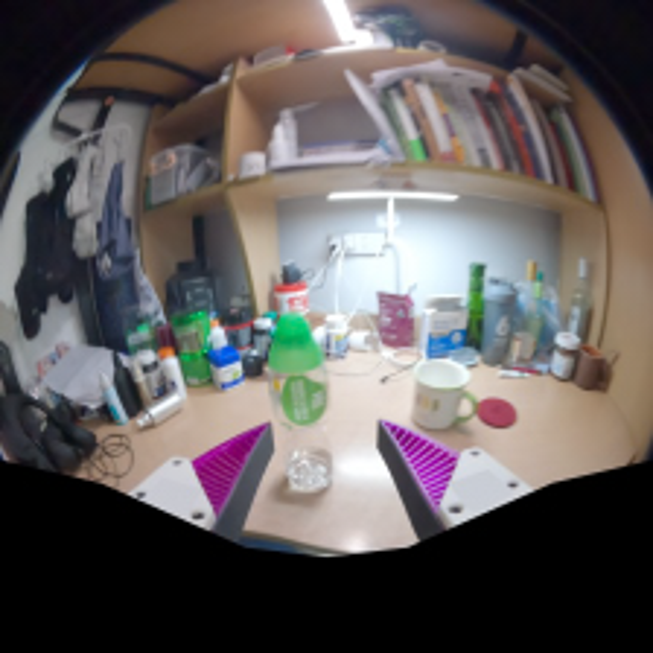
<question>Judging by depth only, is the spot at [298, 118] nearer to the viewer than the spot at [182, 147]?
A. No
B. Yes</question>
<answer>A</answer>
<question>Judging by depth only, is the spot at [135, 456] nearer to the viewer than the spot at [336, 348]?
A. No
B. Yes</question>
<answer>B</answer>
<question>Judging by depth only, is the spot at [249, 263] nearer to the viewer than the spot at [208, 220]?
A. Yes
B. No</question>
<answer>A</answer>
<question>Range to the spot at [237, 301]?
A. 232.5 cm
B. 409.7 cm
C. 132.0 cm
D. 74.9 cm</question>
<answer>D</answer>
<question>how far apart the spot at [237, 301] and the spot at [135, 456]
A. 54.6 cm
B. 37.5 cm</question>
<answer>A</answer>
